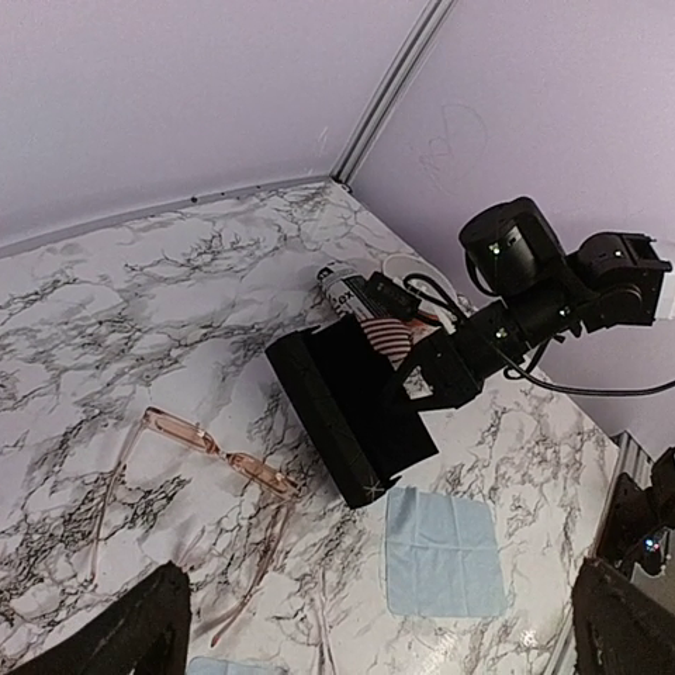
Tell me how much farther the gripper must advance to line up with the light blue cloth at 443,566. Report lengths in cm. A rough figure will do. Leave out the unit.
24
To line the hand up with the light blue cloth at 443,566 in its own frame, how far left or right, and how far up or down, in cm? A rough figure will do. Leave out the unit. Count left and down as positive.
(-6, 29)
